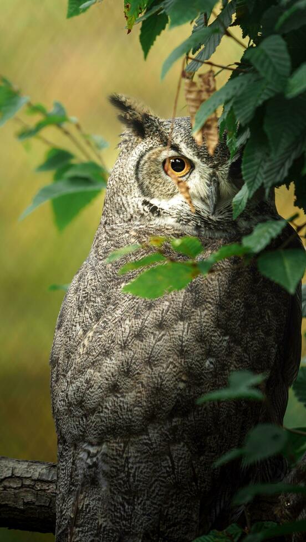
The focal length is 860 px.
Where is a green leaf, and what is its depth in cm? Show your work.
Pixel: (61, 191)
Edges: (19, 218), (99, 182)
Size in pixels = sqrt((99 - 19)**2 + (218 - 182)**2) = 88 px
True size ~ 7.5 cm
Depth = focal length * true size / size in pixels = 860 * 7.5 / 88 = 73.3 cm
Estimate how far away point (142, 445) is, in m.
0.67
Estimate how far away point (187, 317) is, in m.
0.69
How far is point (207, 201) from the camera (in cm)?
74.2
